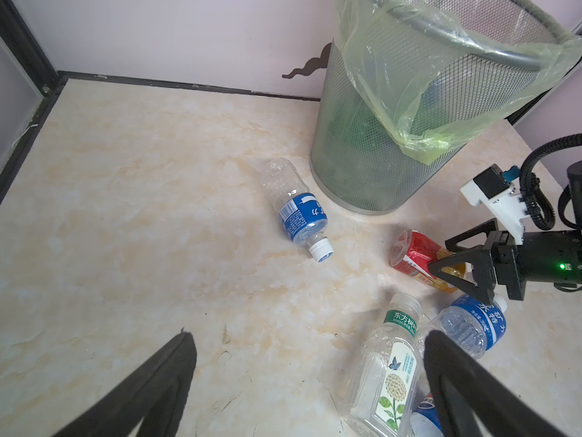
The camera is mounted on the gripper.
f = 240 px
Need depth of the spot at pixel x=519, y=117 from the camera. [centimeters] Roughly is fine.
About 70 cm
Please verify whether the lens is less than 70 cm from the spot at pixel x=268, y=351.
Yes
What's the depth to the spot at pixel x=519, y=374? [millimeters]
About 340 mm
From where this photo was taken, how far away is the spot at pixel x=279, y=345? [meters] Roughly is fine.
About 0.32 m
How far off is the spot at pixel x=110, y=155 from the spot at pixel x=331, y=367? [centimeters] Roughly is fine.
About 45 cm
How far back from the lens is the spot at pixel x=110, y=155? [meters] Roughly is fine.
About 0.41 m
